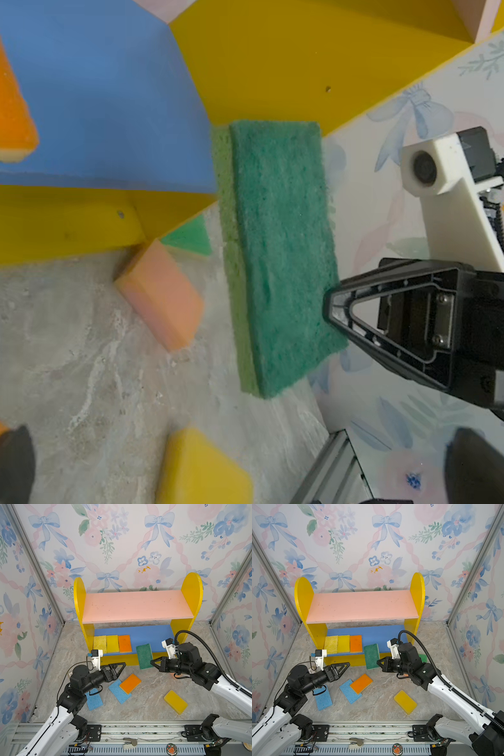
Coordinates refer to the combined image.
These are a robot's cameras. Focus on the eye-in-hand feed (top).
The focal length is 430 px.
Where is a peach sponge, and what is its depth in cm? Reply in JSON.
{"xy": [162, 303], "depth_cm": 46.3}
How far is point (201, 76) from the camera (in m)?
0.481
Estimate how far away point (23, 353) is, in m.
0.334
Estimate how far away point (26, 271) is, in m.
0.369
